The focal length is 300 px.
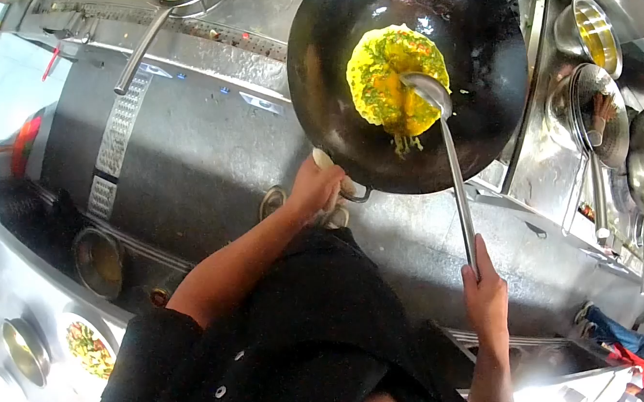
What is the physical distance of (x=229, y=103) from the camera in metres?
1.358

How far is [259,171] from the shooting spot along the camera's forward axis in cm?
139.0

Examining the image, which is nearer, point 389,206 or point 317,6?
point 317,6

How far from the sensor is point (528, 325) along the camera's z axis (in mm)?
1627

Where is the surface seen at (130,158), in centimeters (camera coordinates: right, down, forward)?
(-102.3, -22.7, 132.0)

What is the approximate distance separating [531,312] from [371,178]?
1.981 metres

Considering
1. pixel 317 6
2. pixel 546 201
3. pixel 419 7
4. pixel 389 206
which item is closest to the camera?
pixel 317 6

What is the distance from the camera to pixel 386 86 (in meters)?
0.588

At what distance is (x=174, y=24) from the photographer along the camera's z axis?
0.605m

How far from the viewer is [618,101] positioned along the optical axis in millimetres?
495

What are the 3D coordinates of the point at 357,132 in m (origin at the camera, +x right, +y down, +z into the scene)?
(0.066, -0.134, 0.565)

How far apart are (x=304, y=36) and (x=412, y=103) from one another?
0.282 m

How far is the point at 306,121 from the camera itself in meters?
0.480

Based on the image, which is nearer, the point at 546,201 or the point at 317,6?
the point at 317,6

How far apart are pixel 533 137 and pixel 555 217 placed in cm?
26.6

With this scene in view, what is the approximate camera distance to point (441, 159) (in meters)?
0.588

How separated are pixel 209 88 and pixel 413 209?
1.209 m

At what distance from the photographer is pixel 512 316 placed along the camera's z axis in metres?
1.616

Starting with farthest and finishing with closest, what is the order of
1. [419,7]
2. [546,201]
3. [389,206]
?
[389,206] → [546,201] → [419,7]

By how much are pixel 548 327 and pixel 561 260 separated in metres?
0.557

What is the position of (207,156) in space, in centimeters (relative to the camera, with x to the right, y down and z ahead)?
(-55.9, -21.2, 135.6)

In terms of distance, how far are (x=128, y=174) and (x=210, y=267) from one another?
131.2 cm
